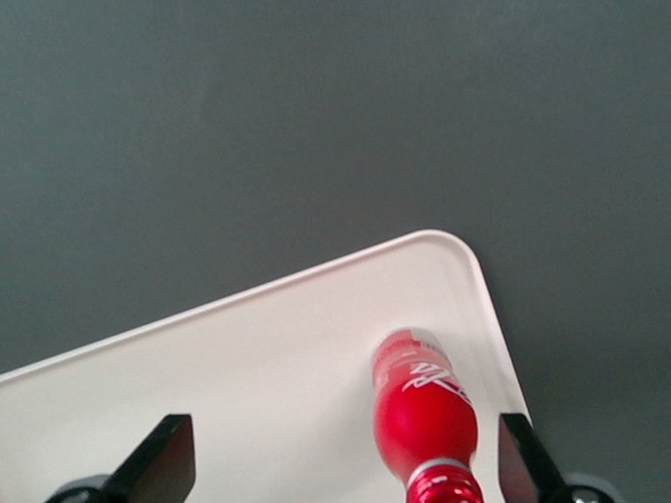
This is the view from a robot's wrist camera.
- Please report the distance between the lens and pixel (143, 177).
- roughly 0.360 m
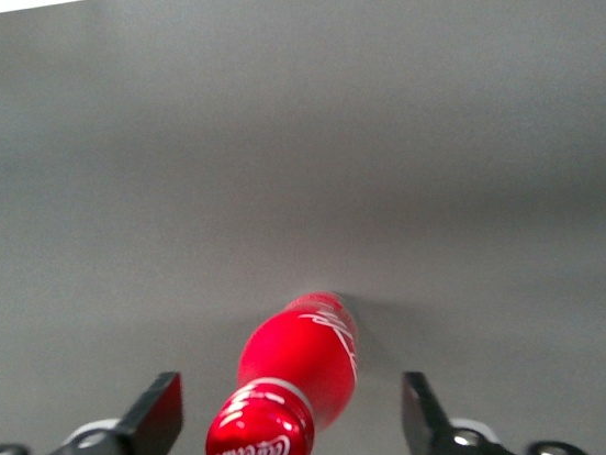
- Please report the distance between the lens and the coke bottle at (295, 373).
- roughly 0.135 m
